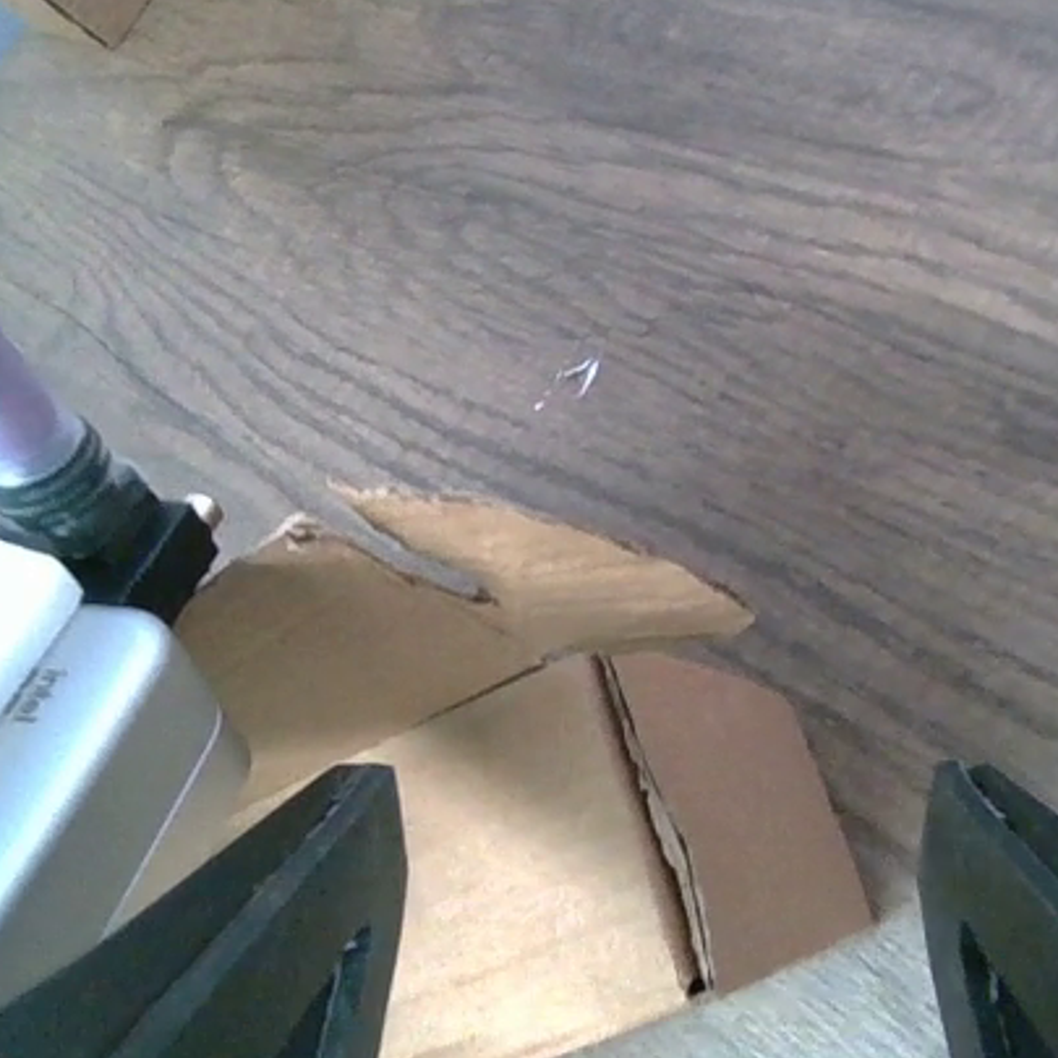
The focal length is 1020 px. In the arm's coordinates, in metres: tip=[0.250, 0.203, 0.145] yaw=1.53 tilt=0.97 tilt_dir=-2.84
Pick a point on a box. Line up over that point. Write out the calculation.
Box: pixel (630, 850)
Spot straight below the gripper: (958, 894)
Offset right in the picture ~ -0.024 m
Offset up in the picture ~ 0.002 m
Picture right, in the arm's axes = (cos(yaw), sin(yaw)) = (cos(1.53), sin(1.53)) = (0.041, 0.999)
Picture up, in the arm's axes = (-sin(yaw), cos(yaw)) = (-0.999, 0.041)
Move = offset right * picture right + offset up * picture up = -0.024 * (0.041, 0.999) + 0.002 * (-0.999, 0.041) = (-0.003, -0.024) m
Goal = tip + move = (0.250, 0.203) + (-0.003, -0.024) = (0.247, 0.179) m
Length of the move = sqrt((-0.003)**2 + (-0.024)**2) = 0.024 m
Lined up before the move (within 0.02 m)? 0.024 >= 0.02, so no
